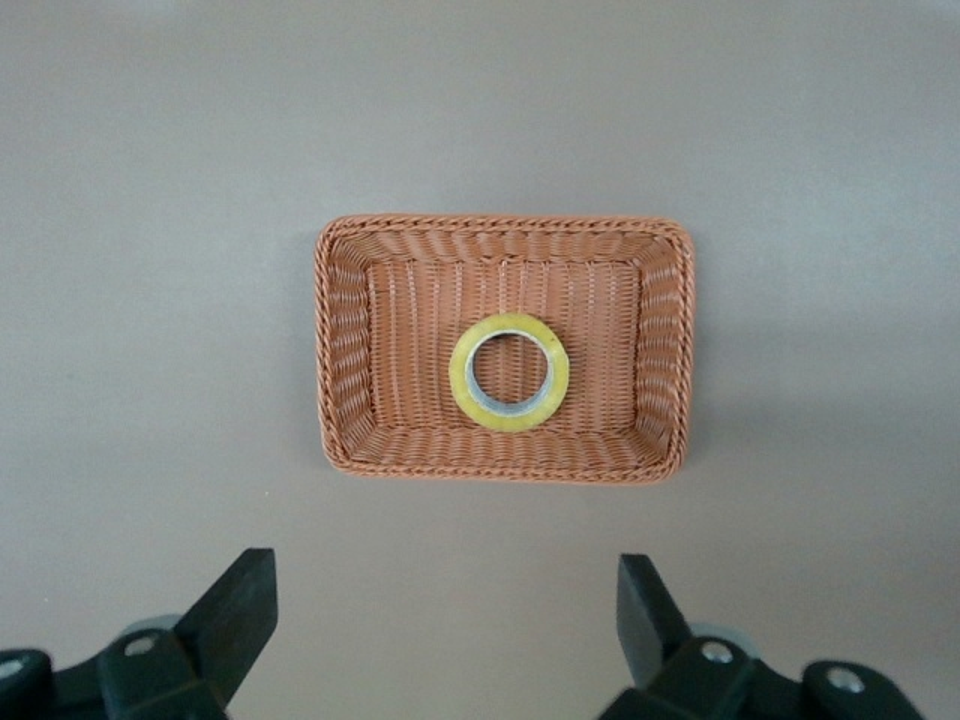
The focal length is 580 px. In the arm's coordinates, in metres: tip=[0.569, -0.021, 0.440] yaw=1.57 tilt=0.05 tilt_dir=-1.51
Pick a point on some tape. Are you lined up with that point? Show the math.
Tape: at (498, 416)
Going straight down, the gripper lands at: (497, 387)
Offset right in the picture ≈ 0.002 m
Offset up in the picture ≈ -0.022 m
Picture right, in the arm's axes = (cos(yaw), sin(yaw)) = (cos(1.57), sin(1.57)) = (0.001, 1.000)
Picture up, in the arm's axes = (-sin(yaw), cos(yaw)) = (-1.000, 0.001)
Move = offset right * picture right + offset up * picture up = 0.002 * (0.001, 1.000) + (-0.022) * (-1.000, 0.001) = (0.022, 0.002) m
Goal = tip + move = (0.569, -0.021) + (0.022, 0.002) = (0.591, -0.019) m
Distance to move = sqrt(0.022^2 + 0.002^2) = 0.022 m
Lined up (within 0.02 m)? 0.022 >= 0.02, so no
